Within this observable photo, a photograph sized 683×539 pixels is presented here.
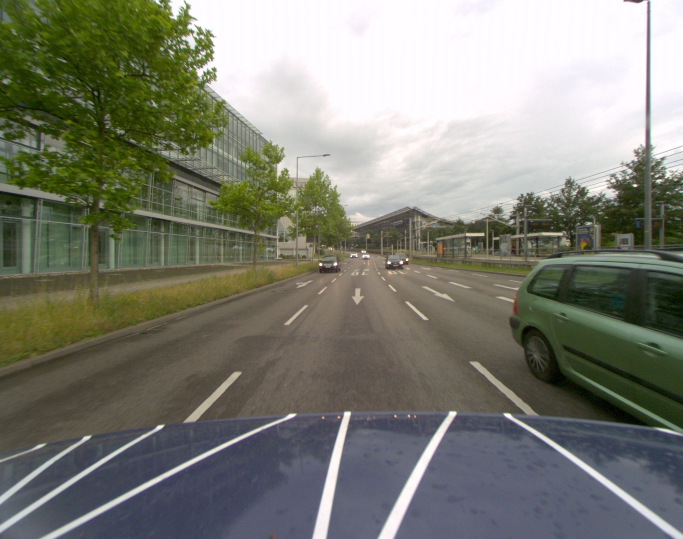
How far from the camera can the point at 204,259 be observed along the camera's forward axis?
31.8 meters

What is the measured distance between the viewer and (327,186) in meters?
36.8

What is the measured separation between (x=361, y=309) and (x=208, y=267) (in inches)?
919

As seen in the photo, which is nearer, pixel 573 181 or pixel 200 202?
pixel 200 202

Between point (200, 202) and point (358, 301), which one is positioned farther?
point (200, 202)

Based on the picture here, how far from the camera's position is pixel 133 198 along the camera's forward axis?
24.2ft

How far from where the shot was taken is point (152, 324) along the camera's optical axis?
26.1 feet

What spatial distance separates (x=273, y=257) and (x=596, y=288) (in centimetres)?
5168

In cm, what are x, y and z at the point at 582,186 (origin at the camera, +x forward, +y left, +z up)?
(4720, -3765, 1292)

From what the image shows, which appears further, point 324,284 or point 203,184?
point 203,184

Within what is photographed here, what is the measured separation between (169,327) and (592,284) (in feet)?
28.5

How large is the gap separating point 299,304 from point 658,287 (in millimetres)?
9550

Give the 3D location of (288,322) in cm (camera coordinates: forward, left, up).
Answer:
(822, 139, -136)

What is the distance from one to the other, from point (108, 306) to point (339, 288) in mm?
9905

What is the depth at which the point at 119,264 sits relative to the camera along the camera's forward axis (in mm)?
21334

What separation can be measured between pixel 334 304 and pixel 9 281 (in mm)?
15341

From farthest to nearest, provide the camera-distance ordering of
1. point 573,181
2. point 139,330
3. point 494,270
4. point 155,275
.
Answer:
point 573,181 > point 494,270 > point 155,275 > point 139,330

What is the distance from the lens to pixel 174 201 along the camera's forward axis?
26333 mm

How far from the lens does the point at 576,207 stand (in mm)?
45829

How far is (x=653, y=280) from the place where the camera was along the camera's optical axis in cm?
283

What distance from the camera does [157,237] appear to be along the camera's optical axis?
87.7 ft

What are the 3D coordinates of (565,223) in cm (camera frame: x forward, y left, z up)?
(5089, -3739, 767)

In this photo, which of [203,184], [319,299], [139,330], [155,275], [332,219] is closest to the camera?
[139,330]
